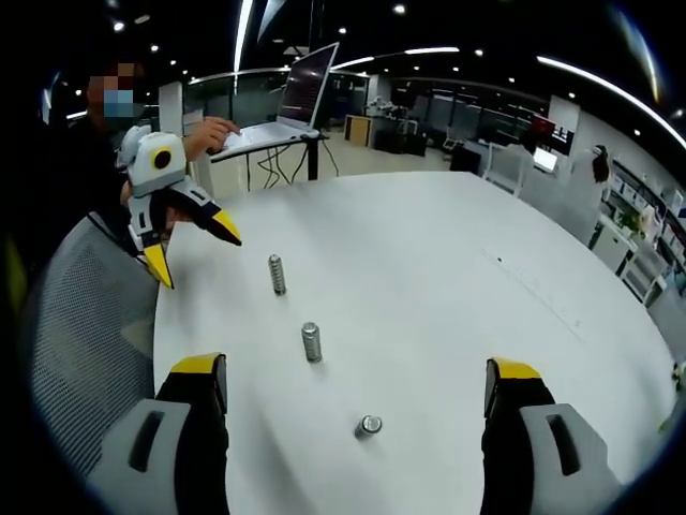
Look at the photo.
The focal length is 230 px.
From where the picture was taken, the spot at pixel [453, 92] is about 3666 mm away.
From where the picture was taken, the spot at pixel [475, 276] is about 344 mm away.
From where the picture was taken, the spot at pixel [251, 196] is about 524 mm away.
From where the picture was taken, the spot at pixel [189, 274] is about 296 mm away.
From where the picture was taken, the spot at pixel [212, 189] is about 2171 mm away.
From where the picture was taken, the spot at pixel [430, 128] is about 4332 mm away.
